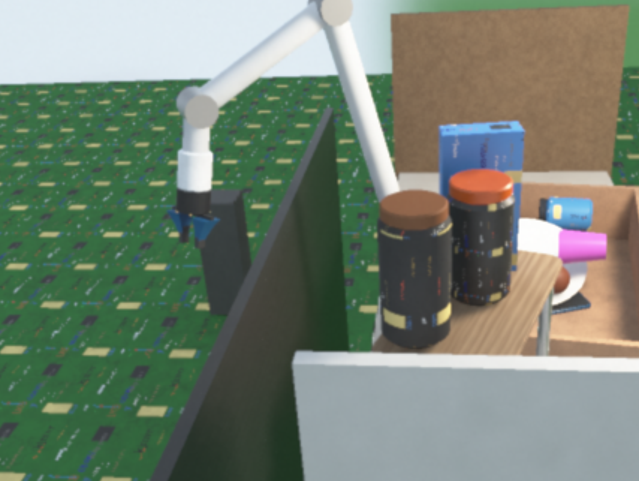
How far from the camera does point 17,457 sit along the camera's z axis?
7.254ft

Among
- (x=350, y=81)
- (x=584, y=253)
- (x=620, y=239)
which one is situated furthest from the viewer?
(x=620, y=239)

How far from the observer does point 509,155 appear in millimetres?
850

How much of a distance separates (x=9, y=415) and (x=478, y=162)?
1998 mm

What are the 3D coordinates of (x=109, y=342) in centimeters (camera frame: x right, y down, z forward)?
(-72.9, 35.5, 272.4)

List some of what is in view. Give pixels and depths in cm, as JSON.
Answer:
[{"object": "cup", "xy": [581, 246], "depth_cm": 138.8}, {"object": "jar", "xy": [481, 236], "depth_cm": 80.5}]

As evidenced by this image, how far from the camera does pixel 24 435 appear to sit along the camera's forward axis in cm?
229.9

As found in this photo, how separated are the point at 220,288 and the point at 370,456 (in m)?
2.07

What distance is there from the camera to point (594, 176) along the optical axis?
1.97m

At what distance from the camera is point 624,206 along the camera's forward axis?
160.3 cm

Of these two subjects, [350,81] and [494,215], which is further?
[350,81]

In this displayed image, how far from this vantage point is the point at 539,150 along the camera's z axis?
1.99 metres

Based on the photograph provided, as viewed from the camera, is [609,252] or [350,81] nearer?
[350,81]

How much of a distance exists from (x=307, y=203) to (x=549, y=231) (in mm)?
504

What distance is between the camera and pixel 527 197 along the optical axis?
165.5cm

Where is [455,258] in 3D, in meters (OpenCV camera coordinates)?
(0.146, 0.019, 0.833)

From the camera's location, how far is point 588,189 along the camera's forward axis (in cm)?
161.0

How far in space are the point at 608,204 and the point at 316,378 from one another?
3.601ft
